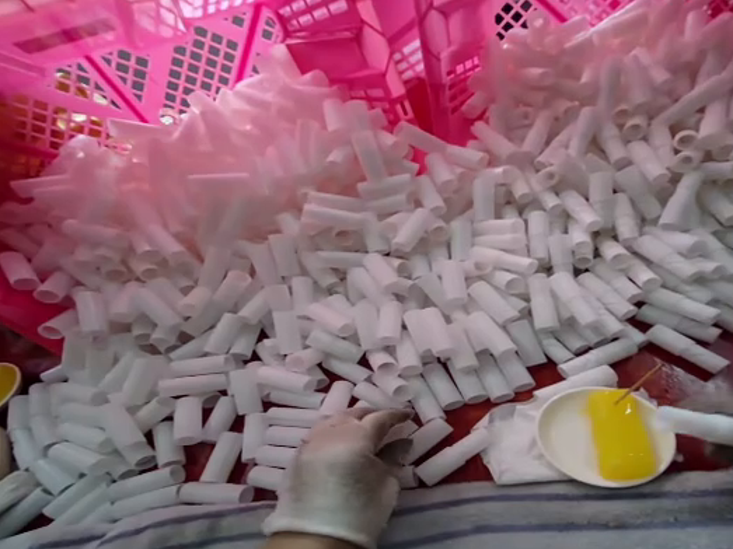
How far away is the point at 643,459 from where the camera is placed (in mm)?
258

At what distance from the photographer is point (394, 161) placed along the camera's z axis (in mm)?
475

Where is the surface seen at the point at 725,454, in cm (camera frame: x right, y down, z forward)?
(22.2, 14.6, 22.0)

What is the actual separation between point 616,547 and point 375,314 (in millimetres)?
307

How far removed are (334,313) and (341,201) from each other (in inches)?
5.87

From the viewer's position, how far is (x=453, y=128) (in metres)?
0.526

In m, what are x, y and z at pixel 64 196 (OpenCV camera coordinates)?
(-0.290, -0.093, 0.516)

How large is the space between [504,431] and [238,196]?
398mm

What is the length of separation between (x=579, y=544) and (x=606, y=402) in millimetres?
132

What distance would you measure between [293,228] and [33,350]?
1.360ft

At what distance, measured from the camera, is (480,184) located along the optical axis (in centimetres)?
47.0

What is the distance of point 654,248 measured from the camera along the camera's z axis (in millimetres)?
387

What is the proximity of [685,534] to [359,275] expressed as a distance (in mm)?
380

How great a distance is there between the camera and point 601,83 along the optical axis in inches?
18.59

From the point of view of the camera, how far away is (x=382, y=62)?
1.524 feet

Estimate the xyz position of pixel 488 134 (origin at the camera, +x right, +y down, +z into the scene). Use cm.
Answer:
(13.6, -19.7, 50.7)

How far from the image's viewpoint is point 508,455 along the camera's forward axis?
0.303 meters

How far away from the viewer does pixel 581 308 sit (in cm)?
36.7
